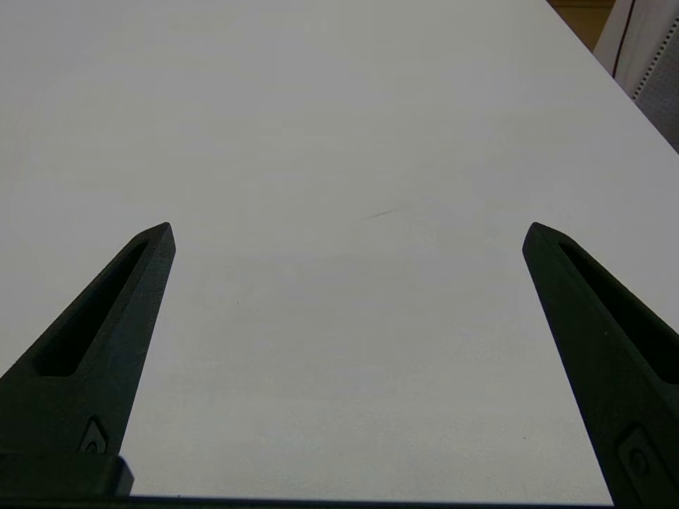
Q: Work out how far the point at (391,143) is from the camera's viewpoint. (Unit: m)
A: around 0.368 m
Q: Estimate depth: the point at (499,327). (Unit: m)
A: around 0.275 m
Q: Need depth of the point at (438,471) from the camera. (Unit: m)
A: around 0.225 m
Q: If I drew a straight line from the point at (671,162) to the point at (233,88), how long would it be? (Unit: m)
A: around 0.361 m
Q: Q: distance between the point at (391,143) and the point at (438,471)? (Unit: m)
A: around 0.241 m
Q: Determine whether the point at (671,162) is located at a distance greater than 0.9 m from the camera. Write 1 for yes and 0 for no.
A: 0
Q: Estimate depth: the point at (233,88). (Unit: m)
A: around 0.402 m
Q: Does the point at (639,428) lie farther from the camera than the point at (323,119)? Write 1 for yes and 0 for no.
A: 0
